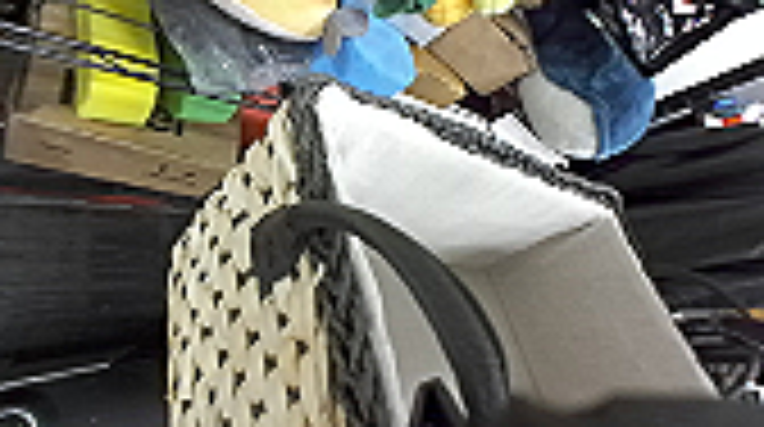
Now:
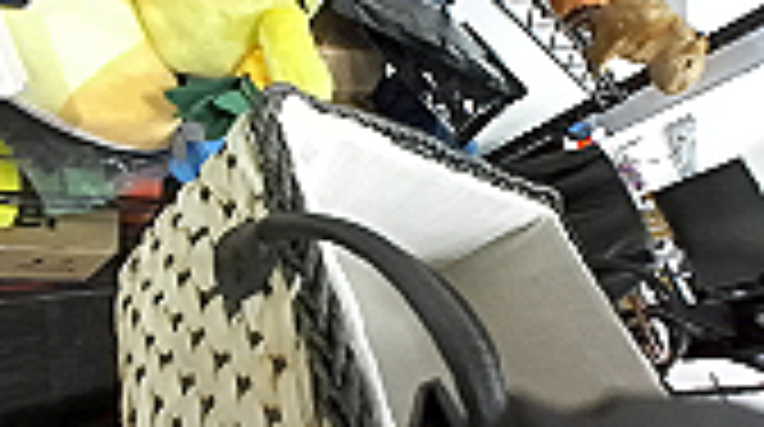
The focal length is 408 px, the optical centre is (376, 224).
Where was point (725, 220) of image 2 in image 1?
out of view
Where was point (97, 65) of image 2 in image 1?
out of view
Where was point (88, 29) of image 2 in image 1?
out of view
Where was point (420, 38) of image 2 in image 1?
out of view
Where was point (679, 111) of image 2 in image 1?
out of view
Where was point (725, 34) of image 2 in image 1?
out of view
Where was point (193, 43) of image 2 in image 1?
out of view
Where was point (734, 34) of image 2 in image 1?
out of view
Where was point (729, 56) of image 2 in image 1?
out of view
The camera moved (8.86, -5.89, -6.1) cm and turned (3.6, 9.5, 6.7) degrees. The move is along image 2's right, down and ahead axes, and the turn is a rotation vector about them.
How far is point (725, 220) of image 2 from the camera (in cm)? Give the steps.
Match in image 1: out of view, so can't triangulate
Depth by eye ≈ 157.6 cm
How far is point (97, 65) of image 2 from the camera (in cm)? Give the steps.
Match in image 1: out of view, so can't triangulate
Depth by eye ≈ 36.8 cm
